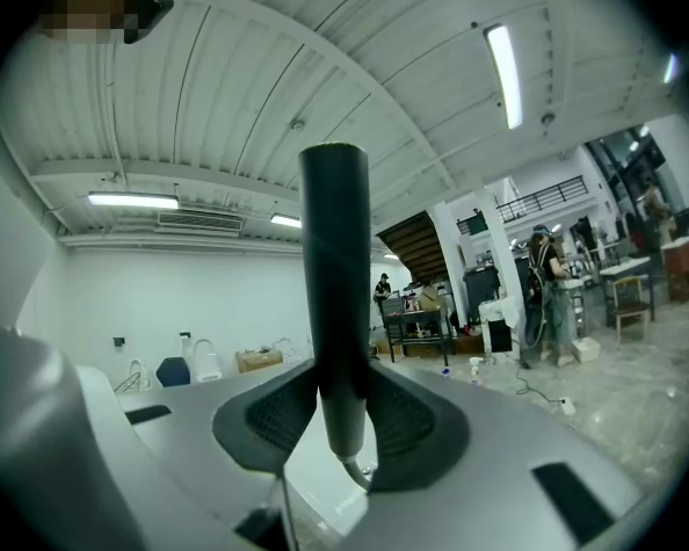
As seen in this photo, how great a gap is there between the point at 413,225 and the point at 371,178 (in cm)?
181.9

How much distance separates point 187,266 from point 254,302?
4.457ft

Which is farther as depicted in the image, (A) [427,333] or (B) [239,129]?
(A) [427,333]

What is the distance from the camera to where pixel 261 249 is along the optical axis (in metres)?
3.264

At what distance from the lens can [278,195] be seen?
208.9 centimetres

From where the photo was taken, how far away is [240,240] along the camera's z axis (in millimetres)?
2685

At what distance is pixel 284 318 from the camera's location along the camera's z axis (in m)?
3.317

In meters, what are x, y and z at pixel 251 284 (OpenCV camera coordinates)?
(-1.761, 0.172, 3.061)

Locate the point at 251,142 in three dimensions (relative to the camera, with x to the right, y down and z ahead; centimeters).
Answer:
(-93.0, -134.3, 138.2)

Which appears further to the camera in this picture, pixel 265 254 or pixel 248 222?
pixel 265 254

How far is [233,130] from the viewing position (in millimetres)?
1197

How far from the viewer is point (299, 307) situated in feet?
11.880

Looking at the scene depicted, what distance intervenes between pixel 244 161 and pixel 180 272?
213.3cm

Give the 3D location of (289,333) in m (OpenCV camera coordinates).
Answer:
(-1.097, 1.156, 3.291)

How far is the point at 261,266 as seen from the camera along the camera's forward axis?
10.790 ft

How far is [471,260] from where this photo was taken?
3357 millimetres

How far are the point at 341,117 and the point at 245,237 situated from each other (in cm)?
284.8

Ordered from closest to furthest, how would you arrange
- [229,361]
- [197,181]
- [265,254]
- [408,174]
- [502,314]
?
[197,181] → [502,314] → [408,174] → [229,361] → [265,254]

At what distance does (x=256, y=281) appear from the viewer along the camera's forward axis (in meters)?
3.151

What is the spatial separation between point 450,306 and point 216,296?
425.4cm

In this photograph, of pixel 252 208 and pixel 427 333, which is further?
pixel 427 333

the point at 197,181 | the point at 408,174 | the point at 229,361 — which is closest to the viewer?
the point at 197,181

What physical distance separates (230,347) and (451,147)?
14.631ft
